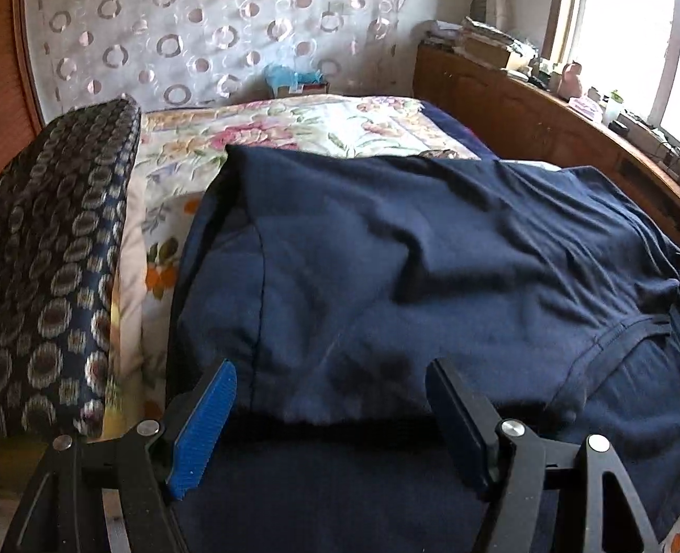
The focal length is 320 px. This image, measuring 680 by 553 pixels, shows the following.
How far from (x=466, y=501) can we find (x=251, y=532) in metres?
0.089

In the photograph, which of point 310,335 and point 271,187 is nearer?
point 310,335

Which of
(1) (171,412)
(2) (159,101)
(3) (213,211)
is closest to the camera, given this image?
(1) (171,412)

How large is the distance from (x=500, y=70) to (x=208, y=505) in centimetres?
181.7

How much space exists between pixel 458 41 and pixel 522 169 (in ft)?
5.720

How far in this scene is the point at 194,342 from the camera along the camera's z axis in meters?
0.124

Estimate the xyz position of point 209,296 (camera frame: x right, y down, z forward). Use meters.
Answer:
(-0.059, 0.009, 0.139)

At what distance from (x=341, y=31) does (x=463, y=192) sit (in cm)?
181.6

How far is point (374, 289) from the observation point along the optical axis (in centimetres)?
15.7

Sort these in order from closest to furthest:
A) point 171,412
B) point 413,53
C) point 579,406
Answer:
point 171,412
point 579,406
point 413,53

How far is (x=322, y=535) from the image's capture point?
95mm

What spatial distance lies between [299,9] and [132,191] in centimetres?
177.7

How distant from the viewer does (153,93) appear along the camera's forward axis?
134.0cm

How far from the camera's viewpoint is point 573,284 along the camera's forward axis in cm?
18.5

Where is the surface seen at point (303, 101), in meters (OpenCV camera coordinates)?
(-0.137, -0.677, 1.128)

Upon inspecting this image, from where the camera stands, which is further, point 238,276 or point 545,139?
point 545,139

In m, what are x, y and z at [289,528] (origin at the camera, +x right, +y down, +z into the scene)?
(-0.018, 0.093, 0.093)

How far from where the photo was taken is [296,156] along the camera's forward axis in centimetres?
23.5

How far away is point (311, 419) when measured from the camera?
0.373 ft

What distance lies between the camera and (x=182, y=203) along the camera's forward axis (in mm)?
229

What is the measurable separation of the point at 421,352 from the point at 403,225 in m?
0.084

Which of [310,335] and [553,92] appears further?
[553,92]

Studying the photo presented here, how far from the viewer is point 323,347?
13.4 cm
